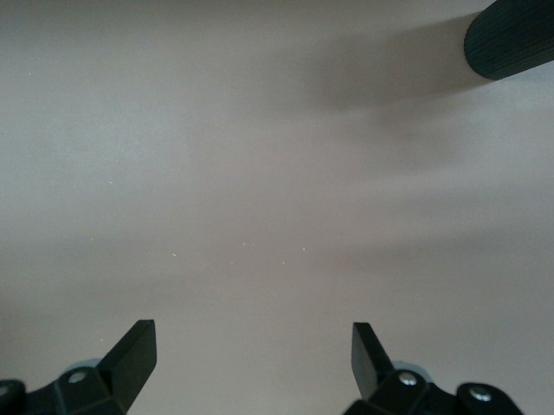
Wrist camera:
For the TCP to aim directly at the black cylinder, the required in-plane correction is 0.268 m right and 0.222 m up.
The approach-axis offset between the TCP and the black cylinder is 0.231 m.
